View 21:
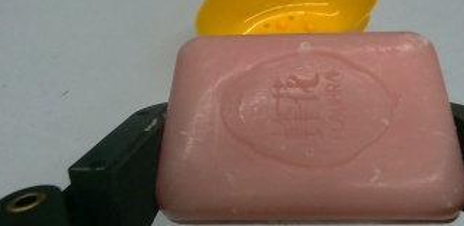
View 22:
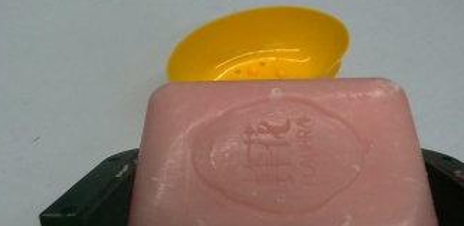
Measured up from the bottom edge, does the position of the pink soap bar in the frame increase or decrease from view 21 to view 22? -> Decrease
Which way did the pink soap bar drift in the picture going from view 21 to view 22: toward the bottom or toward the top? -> Toward the bottom
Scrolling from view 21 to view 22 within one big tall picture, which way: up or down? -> Up
